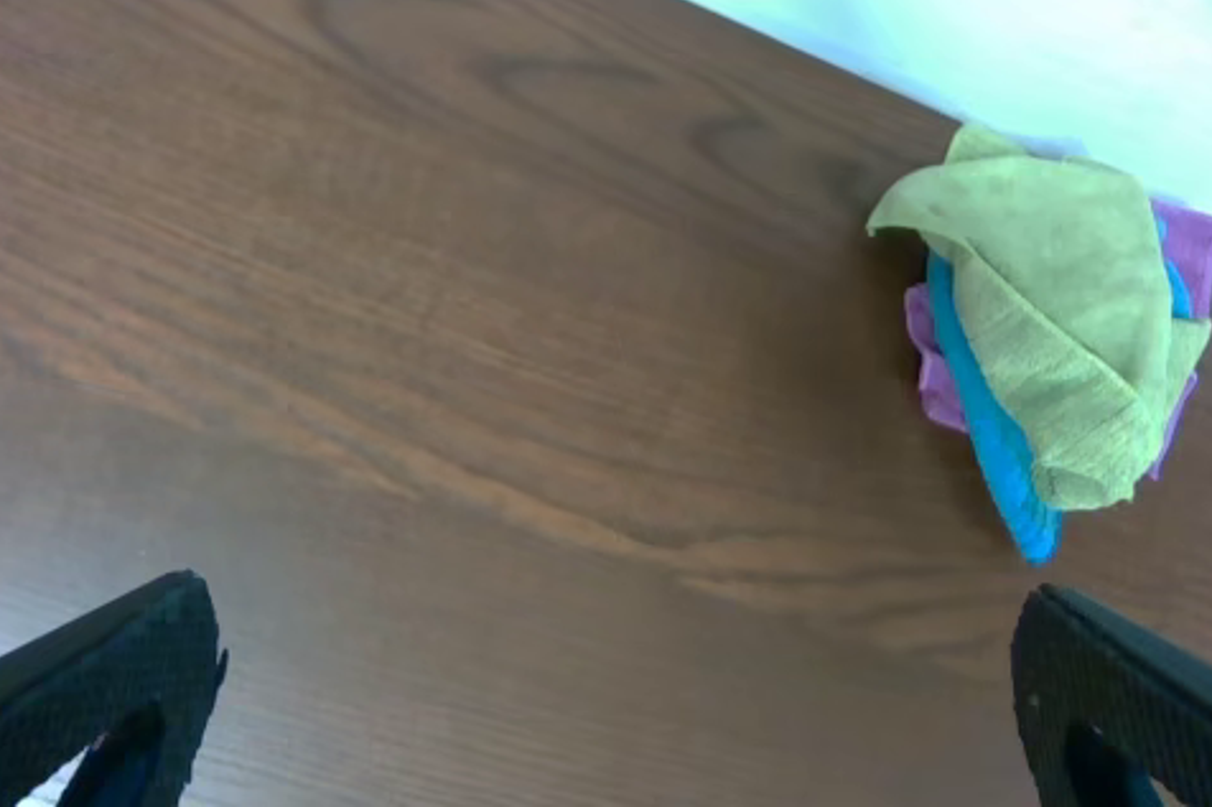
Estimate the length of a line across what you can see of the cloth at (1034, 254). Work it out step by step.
Real size: about 23.3 cm
Endpoints: (958, 134), (1159, 450)
Size in the image = sqrt((1159 - 958)^2 + (450 - 134)^2) = 375 px
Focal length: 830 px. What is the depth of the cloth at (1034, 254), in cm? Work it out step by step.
Distance = focal length * real size / size in the image = 830 * 23.3 / 375 = 51.6 cm
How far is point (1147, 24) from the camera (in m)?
0.49
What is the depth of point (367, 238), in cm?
44.1
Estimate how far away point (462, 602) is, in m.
0.41
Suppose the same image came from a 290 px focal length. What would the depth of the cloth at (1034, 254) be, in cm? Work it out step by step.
Distance = focal length * real size / size in the image = 290 * 23.3 / 375 = 18.0 cm
